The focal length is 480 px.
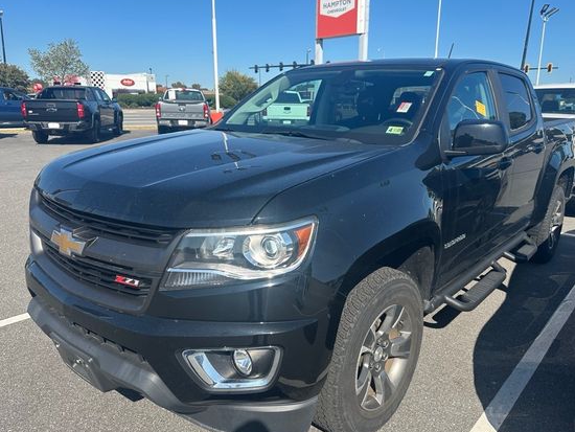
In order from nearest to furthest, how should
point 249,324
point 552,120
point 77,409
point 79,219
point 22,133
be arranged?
point 249,324
point 79,219
point 77,409
point 552,120
point 22,133

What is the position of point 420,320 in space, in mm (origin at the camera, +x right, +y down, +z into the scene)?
(737, 578, 2600)

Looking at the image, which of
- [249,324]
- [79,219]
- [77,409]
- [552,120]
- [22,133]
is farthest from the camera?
[22,133]

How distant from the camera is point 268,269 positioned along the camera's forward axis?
181 centimetres

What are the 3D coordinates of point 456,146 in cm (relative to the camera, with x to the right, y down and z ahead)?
(99, -40, 277)

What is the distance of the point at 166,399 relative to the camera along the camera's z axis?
1.92 metres

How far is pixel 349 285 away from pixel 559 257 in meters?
4.27

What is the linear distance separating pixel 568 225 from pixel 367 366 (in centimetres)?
567

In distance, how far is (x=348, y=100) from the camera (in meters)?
3.30

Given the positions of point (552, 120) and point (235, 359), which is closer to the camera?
point (235, 359)

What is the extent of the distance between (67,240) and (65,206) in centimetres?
18

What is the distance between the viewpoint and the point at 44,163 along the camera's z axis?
10.8m

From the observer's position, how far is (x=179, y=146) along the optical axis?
9.34 feet

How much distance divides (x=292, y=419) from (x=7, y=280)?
3521 millimetres

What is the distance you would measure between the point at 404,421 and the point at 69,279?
1.86m

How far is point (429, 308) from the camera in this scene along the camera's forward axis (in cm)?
279

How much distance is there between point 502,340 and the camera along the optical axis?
342cm

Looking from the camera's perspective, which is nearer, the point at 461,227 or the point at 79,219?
the point at 79,219

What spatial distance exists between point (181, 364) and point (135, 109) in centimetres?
5023

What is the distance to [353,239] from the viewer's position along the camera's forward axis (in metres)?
2.02

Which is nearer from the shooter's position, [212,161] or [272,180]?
[272,180]

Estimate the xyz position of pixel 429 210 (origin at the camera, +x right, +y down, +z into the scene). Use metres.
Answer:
(0.75, -0.03, 2.50)

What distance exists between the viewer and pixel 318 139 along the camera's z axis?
295 cm
